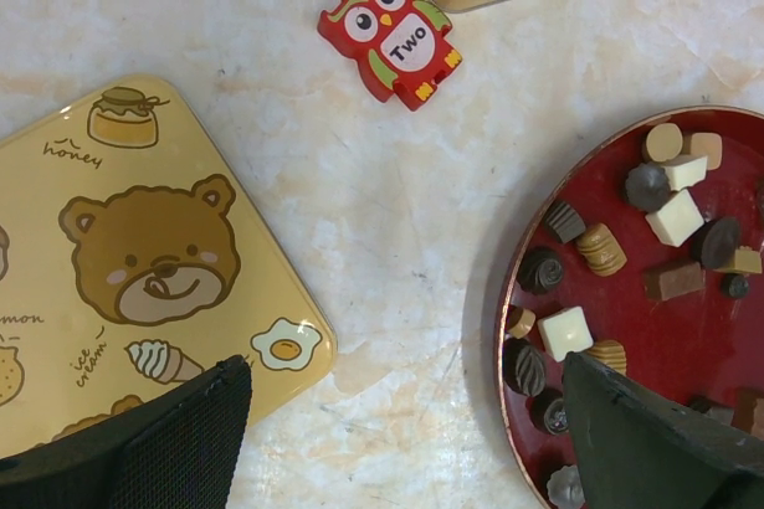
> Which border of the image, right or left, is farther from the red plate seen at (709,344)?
left
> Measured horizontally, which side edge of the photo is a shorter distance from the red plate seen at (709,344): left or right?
right
